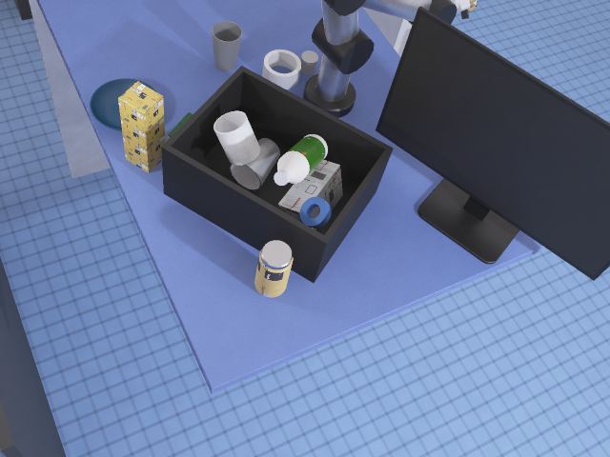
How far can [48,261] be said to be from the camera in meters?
2.450

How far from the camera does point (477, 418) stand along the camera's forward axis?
93.06 inches

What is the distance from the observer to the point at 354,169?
1607 millimetres

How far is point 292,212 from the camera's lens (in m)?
1.464

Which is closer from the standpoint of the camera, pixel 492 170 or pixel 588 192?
pixel 588 192

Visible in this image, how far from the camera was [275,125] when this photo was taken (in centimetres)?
164.1

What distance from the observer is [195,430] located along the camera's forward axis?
2.206 m

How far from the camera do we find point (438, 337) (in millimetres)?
2509

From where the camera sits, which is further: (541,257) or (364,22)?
(541,257)

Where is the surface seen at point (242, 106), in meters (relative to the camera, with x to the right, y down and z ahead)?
(-0.151, -0.296, 1.657)

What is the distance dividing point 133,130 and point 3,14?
1997 mm

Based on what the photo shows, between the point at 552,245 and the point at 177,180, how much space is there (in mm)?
837

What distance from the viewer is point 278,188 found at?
161.0 centimetres

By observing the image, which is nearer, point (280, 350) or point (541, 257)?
point (280, 350)

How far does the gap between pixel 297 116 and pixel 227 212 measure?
291 millimetres

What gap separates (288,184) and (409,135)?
30.4 centimetres

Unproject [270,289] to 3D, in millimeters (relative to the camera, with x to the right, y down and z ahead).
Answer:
(-72, 128, 1422)
